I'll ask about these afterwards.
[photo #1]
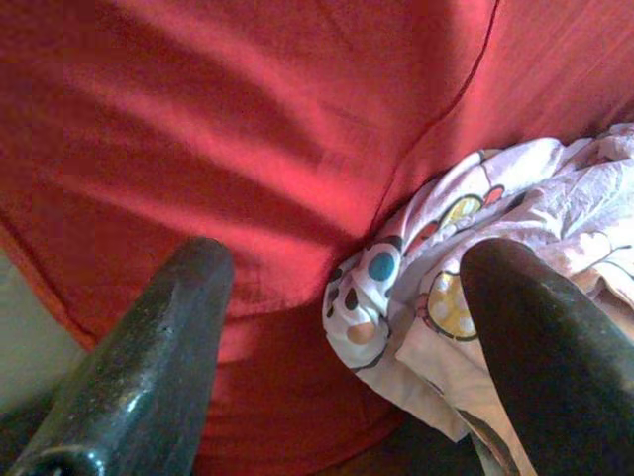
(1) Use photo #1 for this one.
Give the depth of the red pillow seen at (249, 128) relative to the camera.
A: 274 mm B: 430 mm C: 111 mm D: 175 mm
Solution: D
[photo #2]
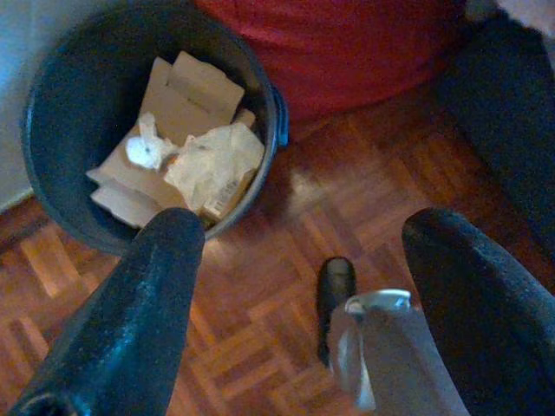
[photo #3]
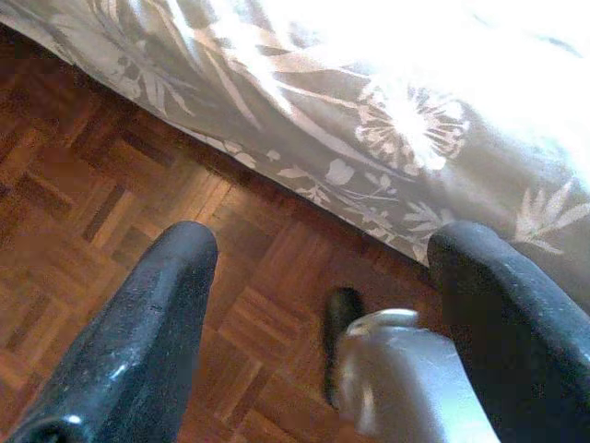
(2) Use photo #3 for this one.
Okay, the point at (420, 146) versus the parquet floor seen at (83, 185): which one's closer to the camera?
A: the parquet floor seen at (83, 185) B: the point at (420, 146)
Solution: B
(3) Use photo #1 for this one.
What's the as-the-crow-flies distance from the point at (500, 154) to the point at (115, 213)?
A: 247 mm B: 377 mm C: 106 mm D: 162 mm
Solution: B
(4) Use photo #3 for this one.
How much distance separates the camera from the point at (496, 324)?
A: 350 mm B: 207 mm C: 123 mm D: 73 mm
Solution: D
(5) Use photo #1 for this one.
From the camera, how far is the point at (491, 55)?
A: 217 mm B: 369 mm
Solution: A
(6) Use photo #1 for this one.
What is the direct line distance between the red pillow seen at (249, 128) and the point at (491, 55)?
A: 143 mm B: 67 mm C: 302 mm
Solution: A
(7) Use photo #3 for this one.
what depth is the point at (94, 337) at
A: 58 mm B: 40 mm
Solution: A
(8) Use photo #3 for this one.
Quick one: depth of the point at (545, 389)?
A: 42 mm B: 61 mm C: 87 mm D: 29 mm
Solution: B
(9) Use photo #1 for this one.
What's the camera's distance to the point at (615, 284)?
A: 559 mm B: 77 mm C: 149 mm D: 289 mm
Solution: D
